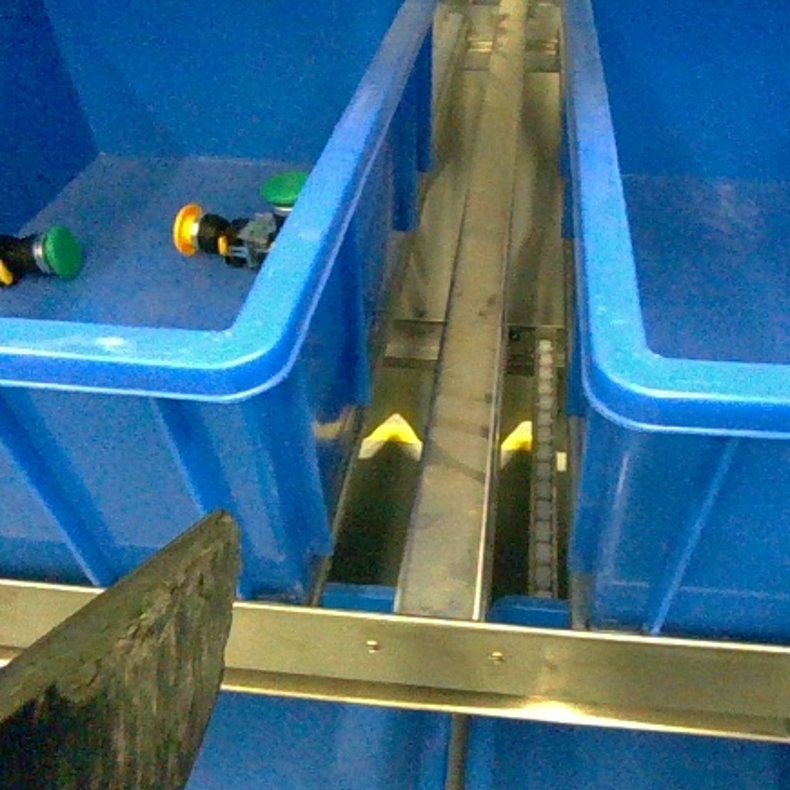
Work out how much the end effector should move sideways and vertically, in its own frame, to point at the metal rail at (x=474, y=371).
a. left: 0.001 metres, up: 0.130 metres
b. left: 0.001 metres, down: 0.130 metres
b.
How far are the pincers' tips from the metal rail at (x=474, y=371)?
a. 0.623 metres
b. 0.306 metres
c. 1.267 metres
b.
